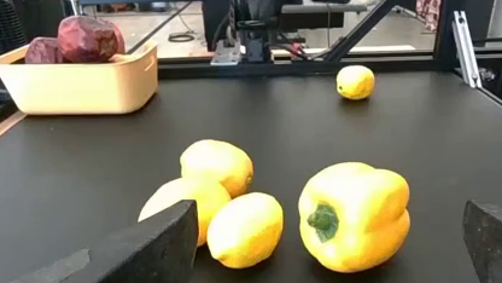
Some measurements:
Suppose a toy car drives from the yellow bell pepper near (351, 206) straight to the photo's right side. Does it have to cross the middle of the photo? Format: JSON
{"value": "no"}
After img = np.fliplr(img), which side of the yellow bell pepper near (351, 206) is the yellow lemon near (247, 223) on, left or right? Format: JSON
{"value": "right"}
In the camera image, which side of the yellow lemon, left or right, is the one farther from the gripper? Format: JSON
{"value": "left"}
